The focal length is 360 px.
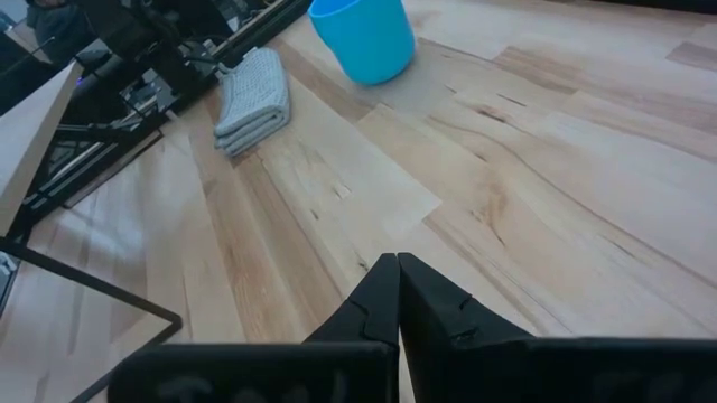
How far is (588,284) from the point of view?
189 mm

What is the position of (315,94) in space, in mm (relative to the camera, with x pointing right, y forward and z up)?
(-54, 448, 135)

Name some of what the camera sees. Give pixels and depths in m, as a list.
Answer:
- blue mug (364, 33): 0.339 m
- folded grey cloth (255, 95): 0.481 m

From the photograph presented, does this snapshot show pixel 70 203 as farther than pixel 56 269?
Yes

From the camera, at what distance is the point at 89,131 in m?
0.594

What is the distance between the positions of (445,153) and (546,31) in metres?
0.155

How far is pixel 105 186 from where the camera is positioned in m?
0.582

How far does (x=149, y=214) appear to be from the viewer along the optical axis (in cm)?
45.7

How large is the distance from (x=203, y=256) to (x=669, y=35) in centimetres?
42.5

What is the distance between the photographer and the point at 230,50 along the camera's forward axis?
0.654 metres

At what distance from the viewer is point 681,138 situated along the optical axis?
0.698 ft

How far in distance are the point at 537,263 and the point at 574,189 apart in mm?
56

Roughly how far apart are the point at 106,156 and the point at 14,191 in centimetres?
41.4

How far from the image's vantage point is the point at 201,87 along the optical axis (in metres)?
0.627

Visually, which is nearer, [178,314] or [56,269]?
[56,269]

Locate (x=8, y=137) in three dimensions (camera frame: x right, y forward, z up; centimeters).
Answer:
(-36.1, 37.1, 6.9)

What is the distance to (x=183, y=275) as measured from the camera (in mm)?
350

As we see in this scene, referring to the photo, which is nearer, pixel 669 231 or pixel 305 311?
pixel 669 231
